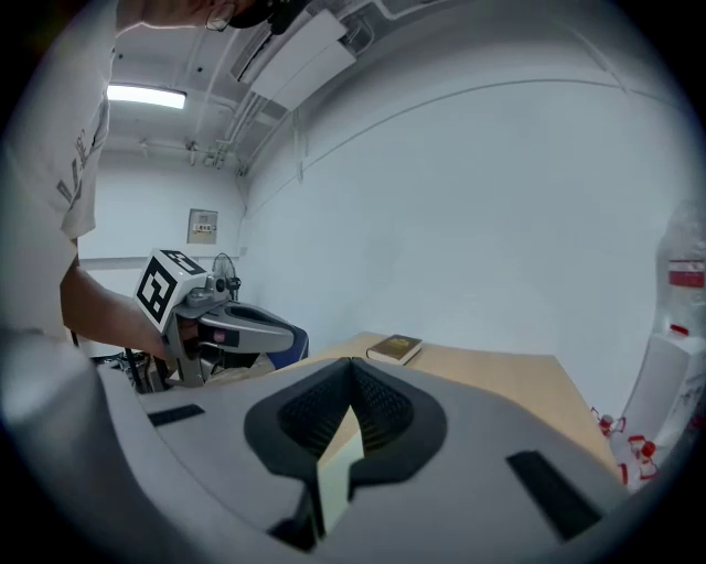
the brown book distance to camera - 0.659 m.
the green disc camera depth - Not visible.
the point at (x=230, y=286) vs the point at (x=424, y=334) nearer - The point at (x=424, y=334).
